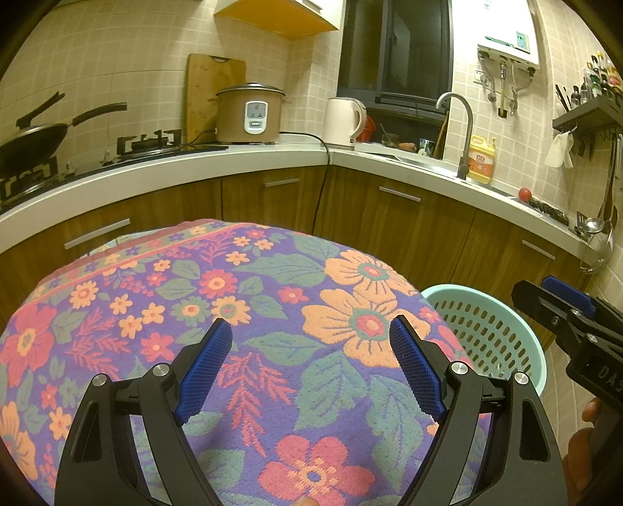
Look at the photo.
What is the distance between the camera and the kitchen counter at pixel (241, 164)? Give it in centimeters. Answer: about 52.0 cm
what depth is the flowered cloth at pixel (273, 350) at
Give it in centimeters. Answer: about 18.8 cm
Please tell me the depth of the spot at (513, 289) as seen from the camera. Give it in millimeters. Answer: about 552 mm
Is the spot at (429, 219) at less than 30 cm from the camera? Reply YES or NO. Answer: NO
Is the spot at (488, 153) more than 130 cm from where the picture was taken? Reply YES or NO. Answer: NO
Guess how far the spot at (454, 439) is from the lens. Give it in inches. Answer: about 1.6 in
